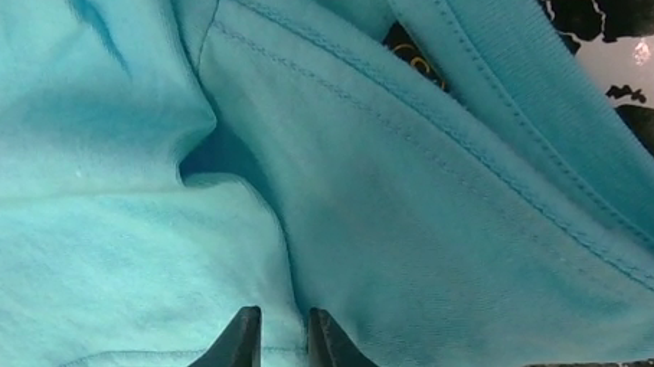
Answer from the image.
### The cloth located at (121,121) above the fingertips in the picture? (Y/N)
Y.

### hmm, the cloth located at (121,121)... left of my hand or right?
Left.

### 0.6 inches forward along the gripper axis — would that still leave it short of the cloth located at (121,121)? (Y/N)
Y.

